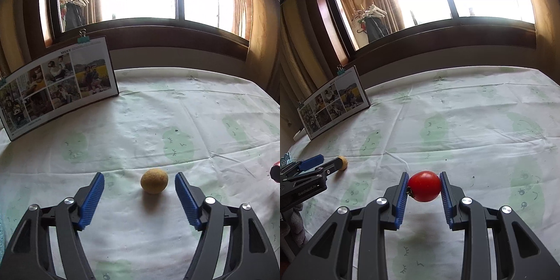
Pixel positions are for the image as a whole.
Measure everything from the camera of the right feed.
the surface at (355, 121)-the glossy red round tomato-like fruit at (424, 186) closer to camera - The glossy red round tomato-like fruit at (424, 186)
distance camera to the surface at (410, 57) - 58.6 cm
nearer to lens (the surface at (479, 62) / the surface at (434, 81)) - The surface at (434, 81)
